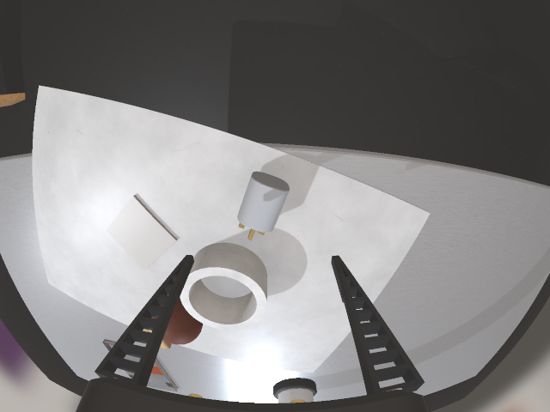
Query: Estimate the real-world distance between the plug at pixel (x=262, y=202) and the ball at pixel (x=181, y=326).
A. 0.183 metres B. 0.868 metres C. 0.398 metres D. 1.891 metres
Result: A.
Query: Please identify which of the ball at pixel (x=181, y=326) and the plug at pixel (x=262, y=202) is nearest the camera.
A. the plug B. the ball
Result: A.
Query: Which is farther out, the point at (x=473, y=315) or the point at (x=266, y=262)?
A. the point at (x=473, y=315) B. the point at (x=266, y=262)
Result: A.
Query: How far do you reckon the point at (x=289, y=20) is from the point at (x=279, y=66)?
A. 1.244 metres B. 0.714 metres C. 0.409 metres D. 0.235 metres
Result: D.
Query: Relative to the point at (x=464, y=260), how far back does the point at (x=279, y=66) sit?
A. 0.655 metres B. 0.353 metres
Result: A.
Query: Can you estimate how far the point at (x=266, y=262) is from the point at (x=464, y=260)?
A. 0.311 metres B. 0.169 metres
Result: A.
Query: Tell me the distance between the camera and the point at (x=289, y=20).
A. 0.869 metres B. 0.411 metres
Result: A.
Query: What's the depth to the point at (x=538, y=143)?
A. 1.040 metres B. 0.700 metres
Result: A.
